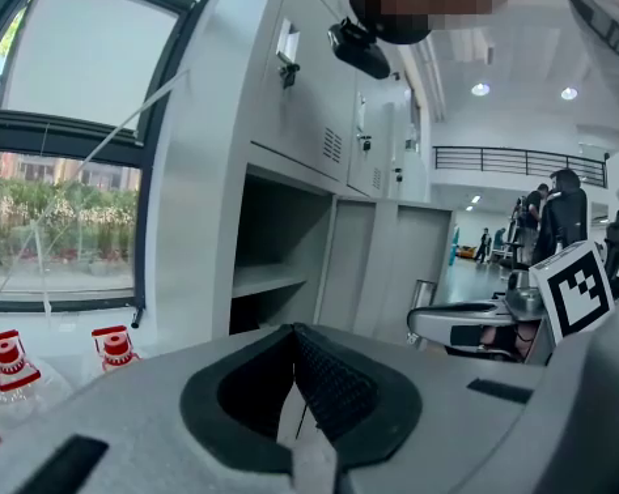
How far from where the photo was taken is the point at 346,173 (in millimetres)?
457

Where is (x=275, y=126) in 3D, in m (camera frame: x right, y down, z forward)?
(-0.049, -0.185, 0.266)

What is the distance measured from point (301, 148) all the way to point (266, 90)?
11.4 centimetres

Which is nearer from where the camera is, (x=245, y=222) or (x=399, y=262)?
(x=399, y=262)

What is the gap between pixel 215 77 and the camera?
26.6 cm

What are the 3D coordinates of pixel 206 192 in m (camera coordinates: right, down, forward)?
(-0.153, -0.080, 0.261)

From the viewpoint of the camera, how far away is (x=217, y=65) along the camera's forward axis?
264mm

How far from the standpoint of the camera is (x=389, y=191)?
71.3 centimetres

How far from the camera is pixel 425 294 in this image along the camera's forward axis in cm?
37.6

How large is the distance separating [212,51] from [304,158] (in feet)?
1.175

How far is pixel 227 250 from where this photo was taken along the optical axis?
0.821ft

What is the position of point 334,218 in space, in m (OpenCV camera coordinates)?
(0.057, -0.064, 0.449)

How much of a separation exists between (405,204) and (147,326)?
922 millimetres

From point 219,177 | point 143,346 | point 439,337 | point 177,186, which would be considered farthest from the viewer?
point 143,346

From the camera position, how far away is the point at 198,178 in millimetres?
282

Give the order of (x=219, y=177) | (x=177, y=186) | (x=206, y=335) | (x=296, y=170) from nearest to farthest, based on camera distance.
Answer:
(x=219, y=177), (x=206, y=335), (x=296, y=170), (x=177, y=186)

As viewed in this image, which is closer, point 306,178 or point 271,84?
point 271,84

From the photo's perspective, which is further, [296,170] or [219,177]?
[296,170]

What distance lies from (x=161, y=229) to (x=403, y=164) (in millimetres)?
1044

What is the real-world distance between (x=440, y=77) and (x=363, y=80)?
581.5cm

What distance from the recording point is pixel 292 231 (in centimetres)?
54.3

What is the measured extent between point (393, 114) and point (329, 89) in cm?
48.4

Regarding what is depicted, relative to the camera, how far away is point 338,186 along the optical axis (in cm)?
43.8
